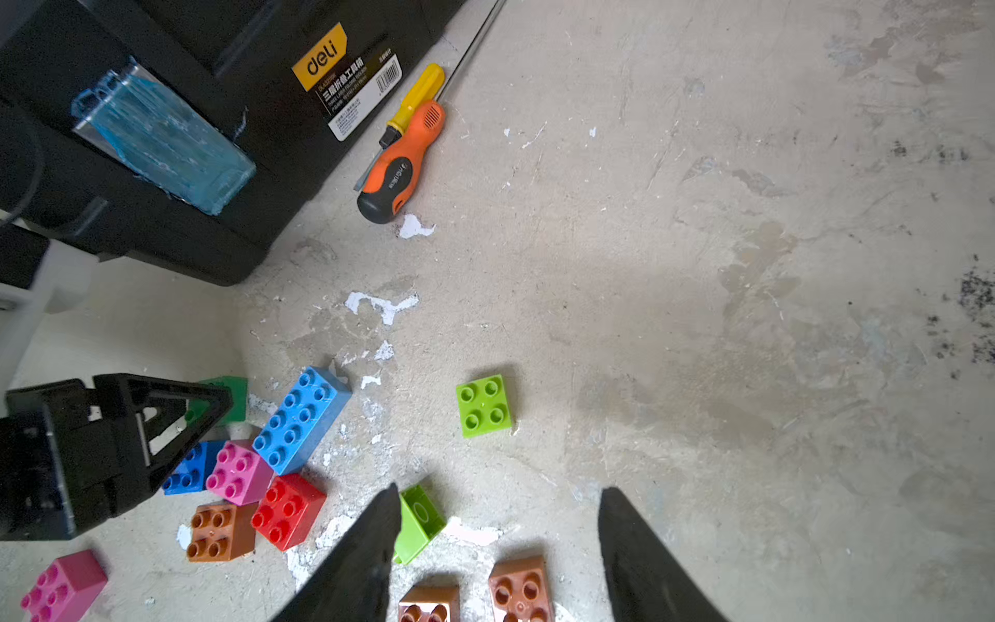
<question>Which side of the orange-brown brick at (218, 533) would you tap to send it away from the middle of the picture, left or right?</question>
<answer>Right</answer>
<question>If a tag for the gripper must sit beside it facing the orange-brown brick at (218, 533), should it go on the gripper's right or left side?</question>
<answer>Left</answer>
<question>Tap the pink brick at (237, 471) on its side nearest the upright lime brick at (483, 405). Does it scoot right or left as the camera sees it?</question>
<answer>Left</answer>
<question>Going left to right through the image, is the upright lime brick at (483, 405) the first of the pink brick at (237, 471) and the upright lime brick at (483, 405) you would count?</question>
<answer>No</answer>
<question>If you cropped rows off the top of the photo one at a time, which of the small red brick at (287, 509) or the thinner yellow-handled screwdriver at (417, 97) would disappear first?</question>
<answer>The thinner yellow-handled screwdriver</answer>
